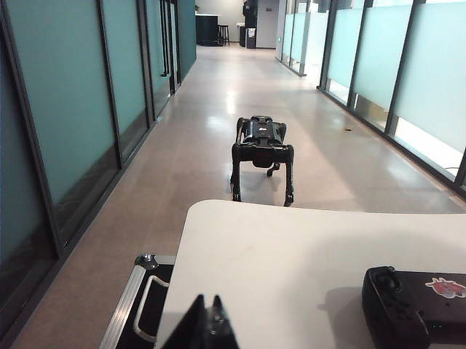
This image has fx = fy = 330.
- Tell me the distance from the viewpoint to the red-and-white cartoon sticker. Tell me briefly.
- 39.4 centimetres or so.
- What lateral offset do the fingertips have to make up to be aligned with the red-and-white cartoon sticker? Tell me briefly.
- Something like 25.8 centimetres right.
